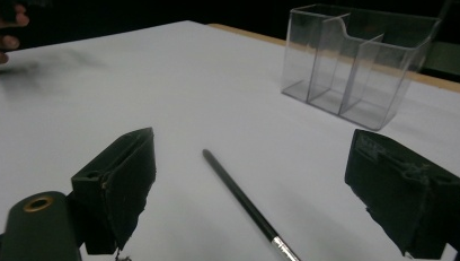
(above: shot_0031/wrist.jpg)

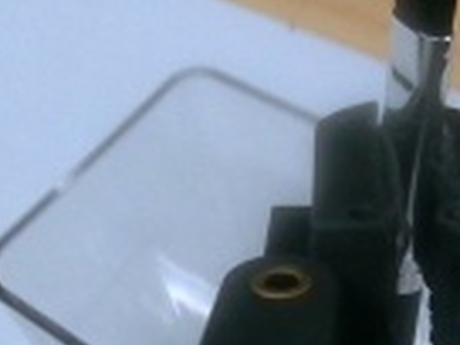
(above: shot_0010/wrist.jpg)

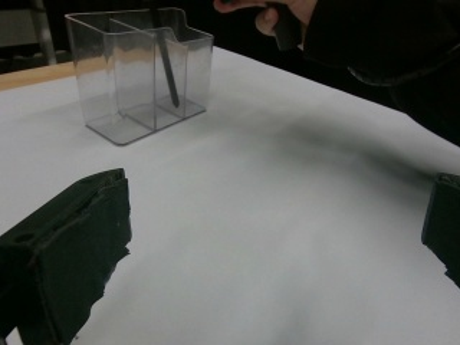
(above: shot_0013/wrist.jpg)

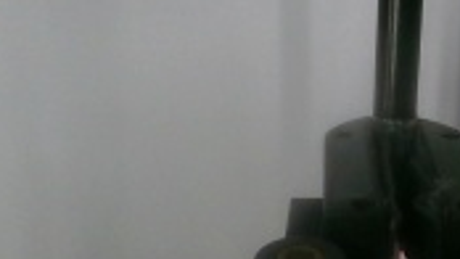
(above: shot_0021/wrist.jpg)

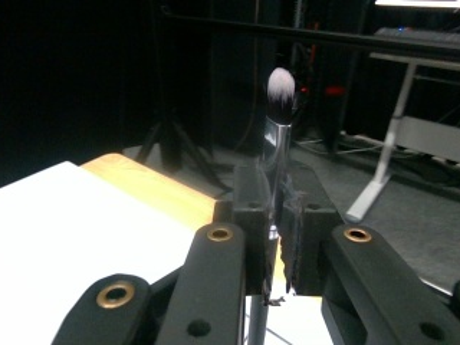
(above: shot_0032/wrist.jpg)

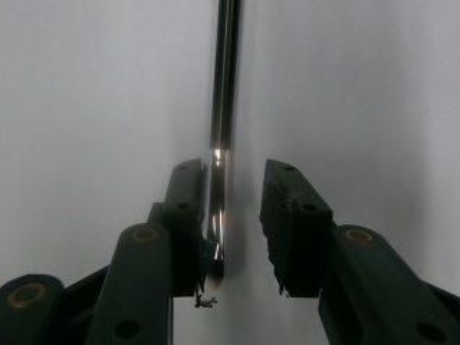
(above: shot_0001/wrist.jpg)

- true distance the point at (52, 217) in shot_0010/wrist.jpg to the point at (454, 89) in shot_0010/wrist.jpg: 16.8 cm.
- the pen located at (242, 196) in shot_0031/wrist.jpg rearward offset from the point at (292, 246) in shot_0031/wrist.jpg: 3.0 cm.
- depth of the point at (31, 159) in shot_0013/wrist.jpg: 26.9 cm.
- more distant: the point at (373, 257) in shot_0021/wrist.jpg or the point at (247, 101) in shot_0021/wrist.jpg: The point at (247, 101) in shot_0021/wrist.jpg.
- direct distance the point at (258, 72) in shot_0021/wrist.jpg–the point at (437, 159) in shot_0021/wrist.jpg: 8.8 cm.
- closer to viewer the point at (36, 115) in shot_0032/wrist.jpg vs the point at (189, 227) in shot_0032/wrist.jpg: The point at (189, 227) in shot_0032/wrist.jpg.
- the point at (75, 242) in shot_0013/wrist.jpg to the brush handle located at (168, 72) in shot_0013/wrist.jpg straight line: 26.4 cm.
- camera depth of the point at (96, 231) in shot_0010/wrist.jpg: 26.2 cm.
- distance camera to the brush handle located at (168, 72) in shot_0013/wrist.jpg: 30.4 cm.
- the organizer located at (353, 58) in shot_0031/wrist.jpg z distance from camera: 24.1 cm.
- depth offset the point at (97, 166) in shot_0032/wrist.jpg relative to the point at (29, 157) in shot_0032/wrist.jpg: -53.7 cm.
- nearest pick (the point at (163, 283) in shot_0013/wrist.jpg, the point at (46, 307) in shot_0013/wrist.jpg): The point at (46, 307) in shot_0013/wrist.jpg.
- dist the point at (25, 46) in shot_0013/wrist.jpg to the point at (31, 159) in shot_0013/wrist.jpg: 172.0 cm.
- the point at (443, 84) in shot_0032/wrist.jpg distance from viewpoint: 156.8 cm.
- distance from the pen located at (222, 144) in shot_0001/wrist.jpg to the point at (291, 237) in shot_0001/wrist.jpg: 5.2 cm.
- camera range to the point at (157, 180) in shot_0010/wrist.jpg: 27.2 cm.
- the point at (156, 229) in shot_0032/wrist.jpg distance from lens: 44.5 cm.
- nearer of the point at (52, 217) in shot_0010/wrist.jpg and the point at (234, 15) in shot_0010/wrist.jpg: The point at (52, 217) in shot_0010/wrist.jpg.
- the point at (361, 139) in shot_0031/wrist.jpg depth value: 8.5 cm.
